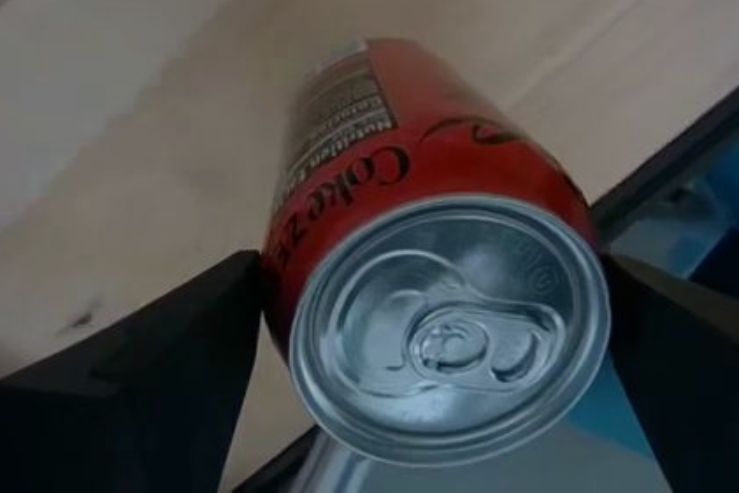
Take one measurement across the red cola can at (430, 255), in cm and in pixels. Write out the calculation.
Physical size: about 5.8 cm
Endpoints: (305, 402), (529, 141)
Size in the image = sqrt((529 - 305)^2 + (402 - 141)^2) = 344 px
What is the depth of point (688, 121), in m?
0.22
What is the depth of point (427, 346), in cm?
9.6
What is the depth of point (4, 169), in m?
0.20
